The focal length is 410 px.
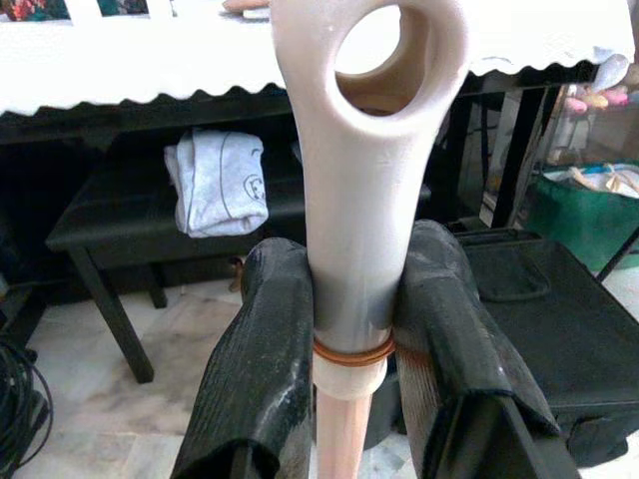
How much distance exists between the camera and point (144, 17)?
2.232ft

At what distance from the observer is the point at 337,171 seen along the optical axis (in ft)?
0.21

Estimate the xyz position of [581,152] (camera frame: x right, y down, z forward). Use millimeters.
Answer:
(844, -275, 1300)

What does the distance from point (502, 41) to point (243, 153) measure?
49.8 centimetres

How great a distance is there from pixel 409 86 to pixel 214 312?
1.12 m

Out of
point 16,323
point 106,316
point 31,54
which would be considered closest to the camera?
point 31,54

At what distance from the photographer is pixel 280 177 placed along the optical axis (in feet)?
2.55

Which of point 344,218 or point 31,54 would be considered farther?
point 31,54

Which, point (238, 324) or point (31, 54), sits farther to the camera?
point (31, 54)

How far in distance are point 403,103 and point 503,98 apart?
43.60 inches

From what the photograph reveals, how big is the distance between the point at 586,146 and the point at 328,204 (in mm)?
1523

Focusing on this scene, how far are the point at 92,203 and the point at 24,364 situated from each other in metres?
0.38

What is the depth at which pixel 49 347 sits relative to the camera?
1035mm

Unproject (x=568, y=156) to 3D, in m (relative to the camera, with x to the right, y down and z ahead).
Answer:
(0.795, -0.260, 1.291)

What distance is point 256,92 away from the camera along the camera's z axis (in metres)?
0.66

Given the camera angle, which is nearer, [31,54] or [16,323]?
[31,54]

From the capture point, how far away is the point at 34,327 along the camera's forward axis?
41.75 inches

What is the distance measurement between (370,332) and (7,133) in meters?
0.75

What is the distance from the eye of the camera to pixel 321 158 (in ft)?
0.22

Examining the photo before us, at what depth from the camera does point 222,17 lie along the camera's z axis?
0.62 m

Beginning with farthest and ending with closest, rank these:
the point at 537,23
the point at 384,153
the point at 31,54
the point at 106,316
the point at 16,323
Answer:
the point at 16,323, the point at 106,316, the point at 537,23, the point at 31,54, the point at 384,153

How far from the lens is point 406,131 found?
0.198 feet

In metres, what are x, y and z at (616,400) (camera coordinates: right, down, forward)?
(0.451, 0.254, 0.612)
